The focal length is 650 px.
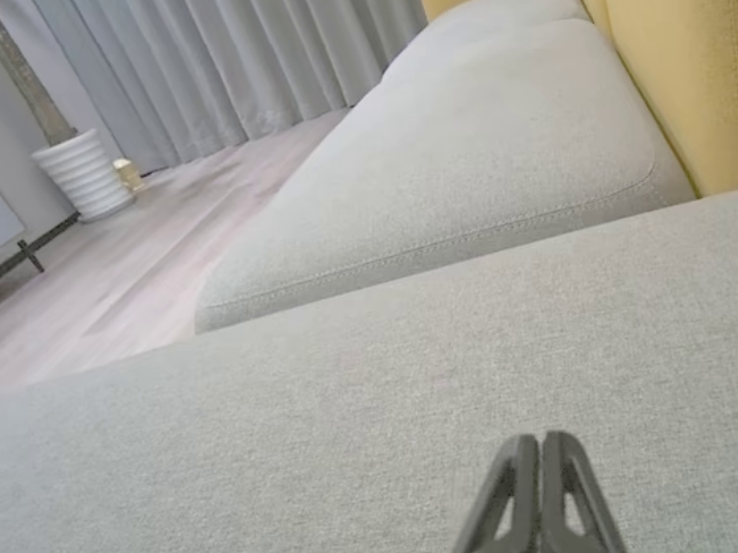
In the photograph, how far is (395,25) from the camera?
149.12 inches

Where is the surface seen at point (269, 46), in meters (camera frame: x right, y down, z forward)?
(-0.488, -1.201, 3.978)

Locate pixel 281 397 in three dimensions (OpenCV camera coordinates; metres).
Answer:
(-0.049, 0.069, 0.385)

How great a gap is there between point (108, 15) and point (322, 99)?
45.09 inches

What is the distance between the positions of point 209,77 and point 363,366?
13.105 ft

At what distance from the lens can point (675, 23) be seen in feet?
2.011

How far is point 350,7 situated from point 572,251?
3.632m

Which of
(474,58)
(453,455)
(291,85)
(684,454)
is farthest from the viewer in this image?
(291,85)

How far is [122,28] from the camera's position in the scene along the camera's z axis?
13.504ft

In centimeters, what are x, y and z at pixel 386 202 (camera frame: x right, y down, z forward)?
(2.1, -7.8, 74.4)

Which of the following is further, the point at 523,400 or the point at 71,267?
the point at 71,267

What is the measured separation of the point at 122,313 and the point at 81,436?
1725mm

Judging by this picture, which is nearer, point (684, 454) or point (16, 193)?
point (684, 454)

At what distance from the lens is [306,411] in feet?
1.186

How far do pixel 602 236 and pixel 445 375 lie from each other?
6.88 inches

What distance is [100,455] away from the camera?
1.379 feet

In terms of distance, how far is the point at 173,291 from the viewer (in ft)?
6.933

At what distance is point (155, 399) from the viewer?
0.468 meters

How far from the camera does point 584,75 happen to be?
944mm

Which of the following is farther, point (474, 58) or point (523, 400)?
point (474, 58)

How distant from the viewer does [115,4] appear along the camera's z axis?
160.25 inches

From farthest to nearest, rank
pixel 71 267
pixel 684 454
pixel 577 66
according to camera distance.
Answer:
pixel 71 267 → pixel 577 66 → pixel 684 454

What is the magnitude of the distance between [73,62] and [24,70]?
0.715 metres
